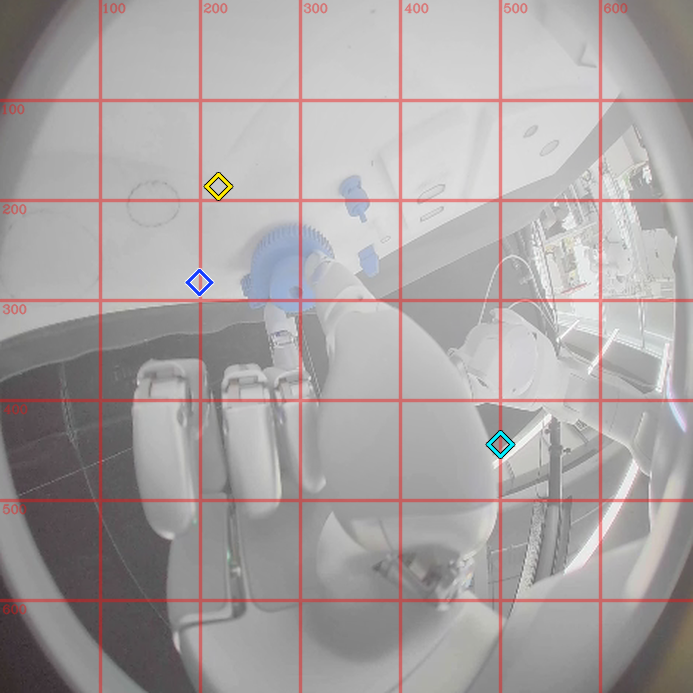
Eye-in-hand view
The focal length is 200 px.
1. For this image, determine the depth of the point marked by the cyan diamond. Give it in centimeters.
The point marked by the cyan diamond is at a depth of 103.7 centimetres.
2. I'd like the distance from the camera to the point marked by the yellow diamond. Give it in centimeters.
Measured from the camera, the point marked by the yellow diamond is 6.5 centimetres away.
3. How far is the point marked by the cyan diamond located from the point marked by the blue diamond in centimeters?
The distance of the point marked by the cyan diamond from the point marked by the blue diamond is about 156.0 centimetres.
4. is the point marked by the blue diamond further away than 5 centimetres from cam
Yes.
